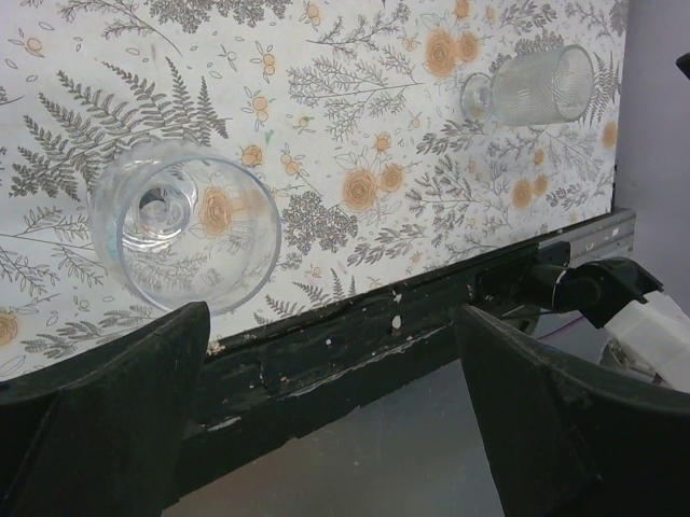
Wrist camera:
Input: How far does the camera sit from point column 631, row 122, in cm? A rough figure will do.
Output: 67 centimetres
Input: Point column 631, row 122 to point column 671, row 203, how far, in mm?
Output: 144 millimetres
